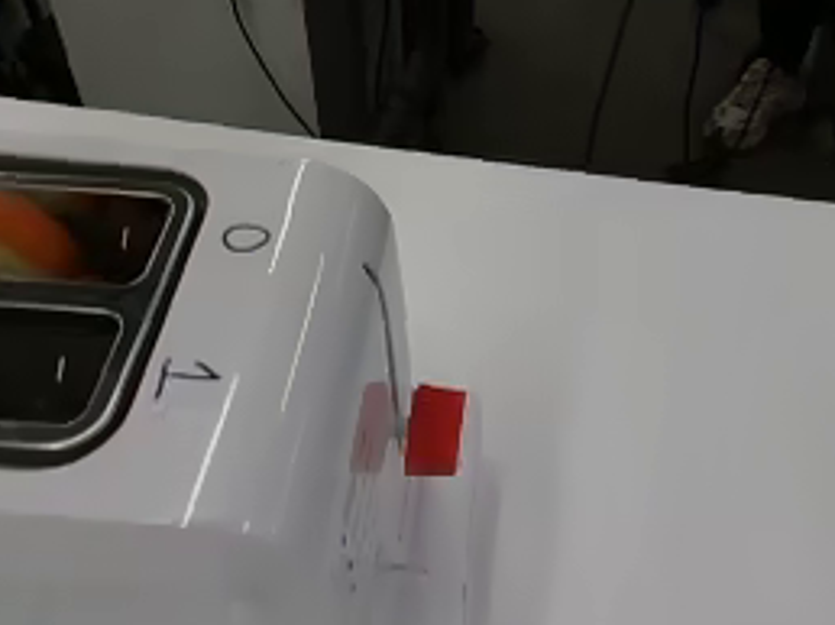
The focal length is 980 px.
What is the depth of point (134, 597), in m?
0.216
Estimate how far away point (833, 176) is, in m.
1.744
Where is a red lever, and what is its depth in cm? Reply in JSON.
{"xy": [435, 432], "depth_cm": 30.6}
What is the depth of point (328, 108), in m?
1.453
